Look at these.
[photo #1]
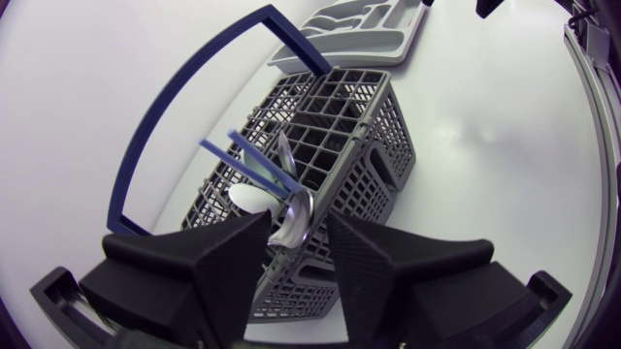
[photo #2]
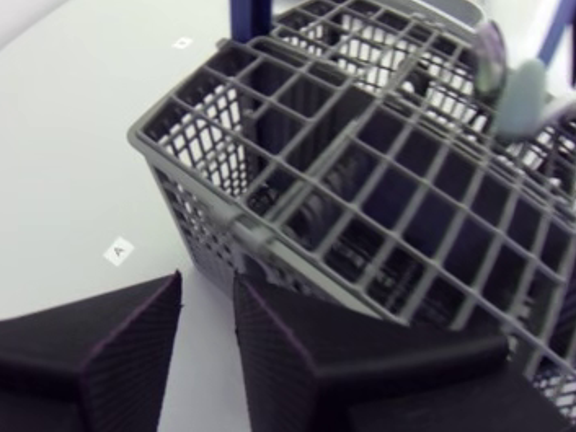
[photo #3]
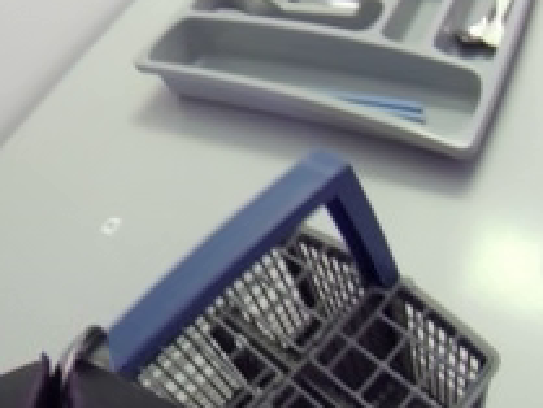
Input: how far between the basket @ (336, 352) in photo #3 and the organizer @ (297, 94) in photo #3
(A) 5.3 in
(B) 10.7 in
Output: B
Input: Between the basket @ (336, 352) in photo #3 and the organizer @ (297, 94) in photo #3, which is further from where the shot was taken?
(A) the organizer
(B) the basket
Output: A
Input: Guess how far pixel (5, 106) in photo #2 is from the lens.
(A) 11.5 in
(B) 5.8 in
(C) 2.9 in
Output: A
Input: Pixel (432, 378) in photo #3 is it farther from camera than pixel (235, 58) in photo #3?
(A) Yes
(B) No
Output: B
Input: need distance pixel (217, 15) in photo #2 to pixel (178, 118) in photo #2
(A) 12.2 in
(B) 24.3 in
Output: A
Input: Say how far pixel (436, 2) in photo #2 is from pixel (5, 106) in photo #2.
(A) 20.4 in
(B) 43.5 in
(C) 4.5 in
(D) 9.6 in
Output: A
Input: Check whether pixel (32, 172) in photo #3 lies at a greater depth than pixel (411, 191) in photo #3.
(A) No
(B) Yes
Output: B
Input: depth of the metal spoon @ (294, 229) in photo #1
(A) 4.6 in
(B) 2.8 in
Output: A
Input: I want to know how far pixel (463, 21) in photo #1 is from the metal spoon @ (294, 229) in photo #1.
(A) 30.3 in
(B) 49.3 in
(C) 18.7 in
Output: C
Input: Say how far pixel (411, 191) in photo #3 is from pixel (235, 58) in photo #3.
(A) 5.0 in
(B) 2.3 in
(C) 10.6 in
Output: C
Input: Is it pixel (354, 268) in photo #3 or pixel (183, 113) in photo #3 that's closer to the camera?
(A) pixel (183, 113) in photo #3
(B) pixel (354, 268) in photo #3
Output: B
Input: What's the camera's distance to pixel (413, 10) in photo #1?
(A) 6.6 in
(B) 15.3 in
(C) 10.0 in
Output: B
